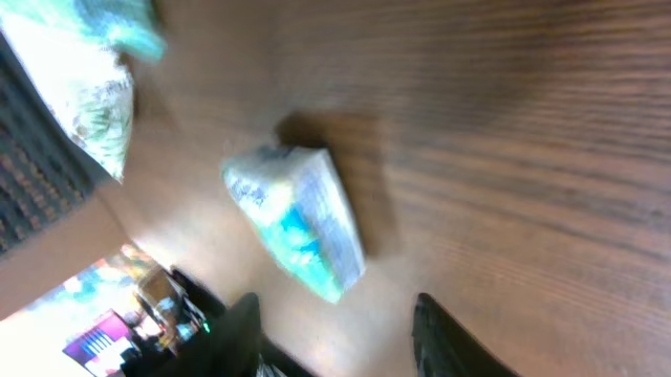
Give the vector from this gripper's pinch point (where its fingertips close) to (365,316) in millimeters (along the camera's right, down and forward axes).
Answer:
(21, 47, 121)

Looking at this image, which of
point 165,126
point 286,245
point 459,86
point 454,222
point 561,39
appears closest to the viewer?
point 561,39

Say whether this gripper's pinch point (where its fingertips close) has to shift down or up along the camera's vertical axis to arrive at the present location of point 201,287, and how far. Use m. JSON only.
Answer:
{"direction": "down", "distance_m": 0.137}

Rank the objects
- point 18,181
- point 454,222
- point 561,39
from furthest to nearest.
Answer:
point 18,181, point 454,222, point 561,39

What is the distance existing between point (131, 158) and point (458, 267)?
415 mm

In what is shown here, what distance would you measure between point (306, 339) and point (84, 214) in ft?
2.325

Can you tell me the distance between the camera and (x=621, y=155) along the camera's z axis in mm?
79

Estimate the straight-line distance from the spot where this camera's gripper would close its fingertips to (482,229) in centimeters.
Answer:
6.0

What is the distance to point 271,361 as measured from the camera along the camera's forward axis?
45.3cm

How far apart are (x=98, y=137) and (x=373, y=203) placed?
222mm

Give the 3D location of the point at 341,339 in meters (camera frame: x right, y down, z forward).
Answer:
(0.007, 0.120, 0.267)

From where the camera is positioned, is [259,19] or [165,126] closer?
[259,19]

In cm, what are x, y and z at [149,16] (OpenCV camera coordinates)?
(-9.7, -9.1, 17.8)

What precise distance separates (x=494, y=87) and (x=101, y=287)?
2.746 meters

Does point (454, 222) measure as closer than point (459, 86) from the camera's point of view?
No

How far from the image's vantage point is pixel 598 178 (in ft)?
0.277

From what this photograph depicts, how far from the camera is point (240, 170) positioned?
0.504 feet

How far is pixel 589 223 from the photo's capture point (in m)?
0.092

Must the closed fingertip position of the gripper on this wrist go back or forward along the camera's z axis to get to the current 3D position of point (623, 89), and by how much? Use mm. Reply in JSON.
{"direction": "back", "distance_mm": 23}

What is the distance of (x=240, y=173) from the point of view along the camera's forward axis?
15.1cm

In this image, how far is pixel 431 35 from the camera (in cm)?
9.2

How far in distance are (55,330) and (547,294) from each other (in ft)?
9.081

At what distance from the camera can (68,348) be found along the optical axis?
2.081 m

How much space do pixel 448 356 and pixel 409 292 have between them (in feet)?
0.360

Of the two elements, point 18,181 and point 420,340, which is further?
point 18,181

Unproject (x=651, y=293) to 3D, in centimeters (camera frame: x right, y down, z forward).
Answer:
(8.6, 2.9, 9.1)

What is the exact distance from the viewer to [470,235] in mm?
122
